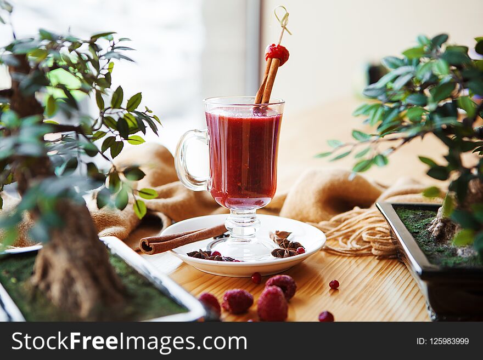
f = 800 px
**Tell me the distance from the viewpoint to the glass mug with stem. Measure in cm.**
about 72.1 cm

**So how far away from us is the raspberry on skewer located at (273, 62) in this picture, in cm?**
about 73.0 cm

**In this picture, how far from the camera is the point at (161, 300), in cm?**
about 57.5 cm

